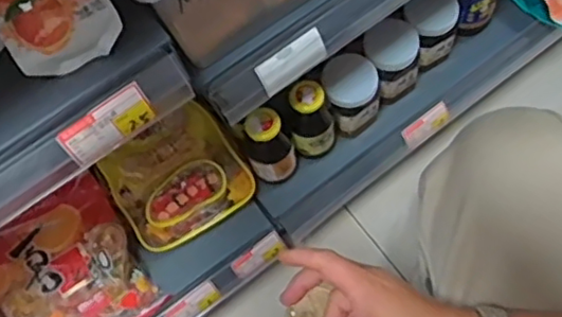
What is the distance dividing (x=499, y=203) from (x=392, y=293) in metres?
0.12

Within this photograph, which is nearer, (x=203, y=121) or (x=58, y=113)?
(x=58, y=113)

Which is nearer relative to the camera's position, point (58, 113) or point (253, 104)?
point (58, 113)

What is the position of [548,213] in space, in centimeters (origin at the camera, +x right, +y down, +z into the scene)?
(21.2, 4.3, 49.3)

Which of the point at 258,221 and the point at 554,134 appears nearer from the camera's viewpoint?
the point at 554,134

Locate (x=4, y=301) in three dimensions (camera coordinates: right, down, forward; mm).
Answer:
(-328, 169, 781)

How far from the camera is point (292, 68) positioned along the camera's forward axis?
0.62 metres

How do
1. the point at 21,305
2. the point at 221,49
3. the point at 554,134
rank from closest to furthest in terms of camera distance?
the point at 554,134 → the point at 221,49 → the point at 21,305

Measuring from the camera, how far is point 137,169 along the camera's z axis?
2.603 ft

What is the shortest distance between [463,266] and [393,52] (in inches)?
14.78

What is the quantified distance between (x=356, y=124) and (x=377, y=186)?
0.613ft

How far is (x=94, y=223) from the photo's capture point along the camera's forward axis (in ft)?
2.63

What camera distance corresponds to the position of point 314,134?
0.80m

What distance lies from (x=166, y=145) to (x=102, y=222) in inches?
4.94

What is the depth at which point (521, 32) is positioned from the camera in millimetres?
902

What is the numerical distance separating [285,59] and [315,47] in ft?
0.12

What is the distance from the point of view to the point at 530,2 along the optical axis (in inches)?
35.65

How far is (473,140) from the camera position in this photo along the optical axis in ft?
1.72

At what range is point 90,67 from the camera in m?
0.50

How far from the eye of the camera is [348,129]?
0.86 meters

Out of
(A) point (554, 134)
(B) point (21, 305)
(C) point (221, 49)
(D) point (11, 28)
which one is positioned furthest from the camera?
(B) point (21, 305)

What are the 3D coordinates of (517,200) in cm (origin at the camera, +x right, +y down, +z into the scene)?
(18.7, 3.4, 49.5)

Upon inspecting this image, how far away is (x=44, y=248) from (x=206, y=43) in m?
0.35
